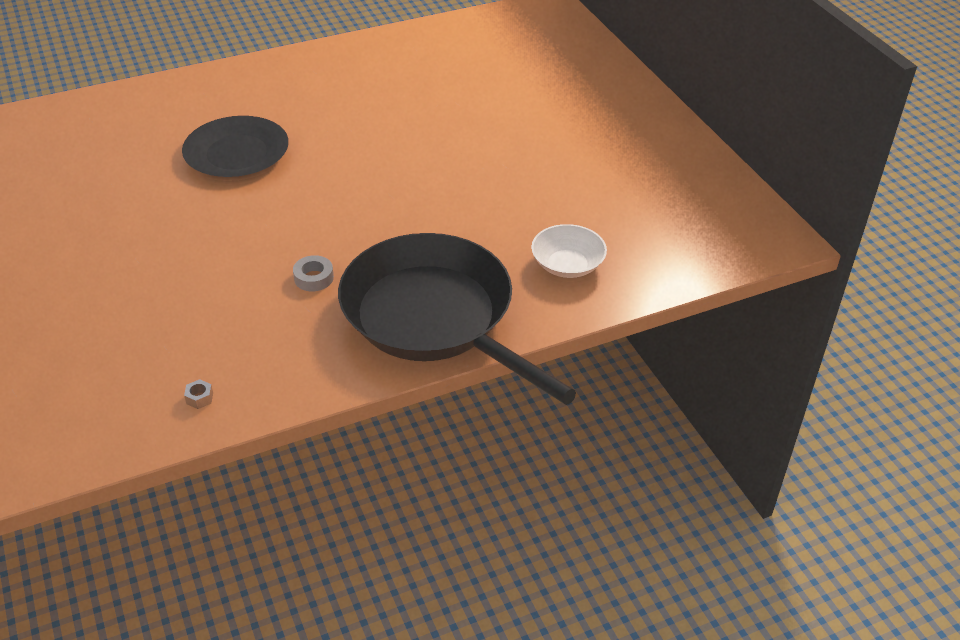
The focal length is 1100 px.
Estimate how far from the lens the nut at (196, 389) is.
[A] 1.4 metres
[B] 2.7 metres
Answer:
[A]
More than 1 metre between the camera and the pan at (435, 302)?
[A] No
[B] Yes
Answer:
[B]
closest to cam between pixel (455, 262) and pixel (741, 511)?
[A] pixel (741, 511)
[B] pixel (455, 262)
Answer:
[B]
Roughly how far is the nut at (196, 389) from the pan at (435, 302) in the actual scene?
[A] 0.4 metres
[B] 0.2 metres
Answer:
[A]
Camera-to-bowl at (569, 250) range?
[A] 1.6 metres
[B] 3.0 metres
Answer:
[A]
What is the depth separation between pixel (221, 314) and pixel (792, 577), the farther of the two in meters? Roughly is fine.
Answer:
0.5 metres
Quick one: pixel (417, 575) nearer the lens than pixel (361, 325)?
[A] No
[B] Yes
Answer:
[A]
